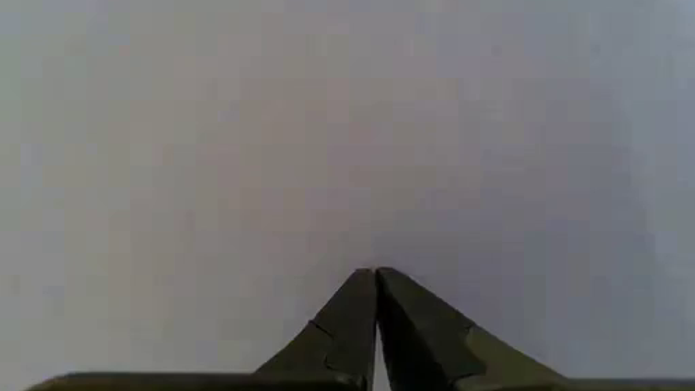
Query: Give me the depth of pixel [367, 339]. Report lengths in centimeters. Just the number.
Result: 6.9
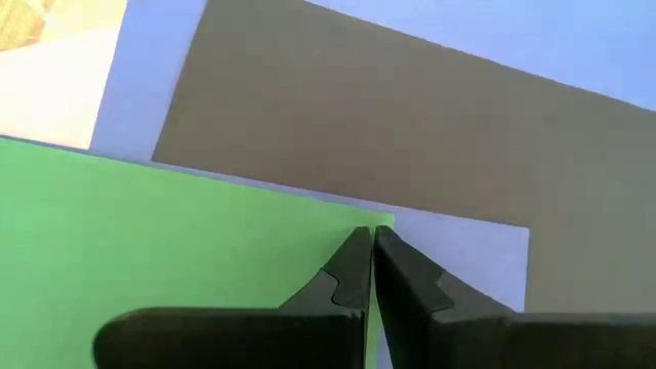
Query: Give me the depth of pixel [135, 99]. Report lengths in centimeters. Just the number.
Result: 10.5
